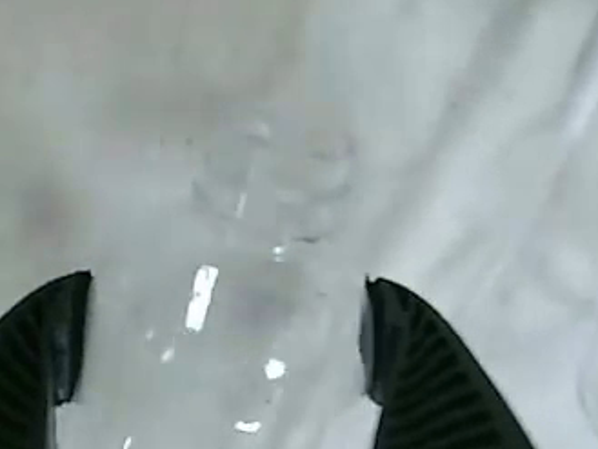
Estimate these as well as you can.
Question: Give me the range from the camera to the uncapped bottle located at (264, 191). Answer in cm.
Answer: roughly 13.2 cm

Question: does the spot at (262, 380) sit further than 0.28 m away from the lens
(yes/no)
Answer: no

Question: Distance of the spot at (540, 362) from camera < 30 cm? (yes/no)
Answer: yes

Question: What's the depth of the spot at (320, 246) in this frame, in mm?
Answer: roughly 137 mm

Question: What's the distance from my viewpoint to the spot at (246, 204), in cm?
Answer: roughly 13.3 cm

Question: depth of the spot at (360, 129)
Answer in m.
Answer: roughly 0.127 m

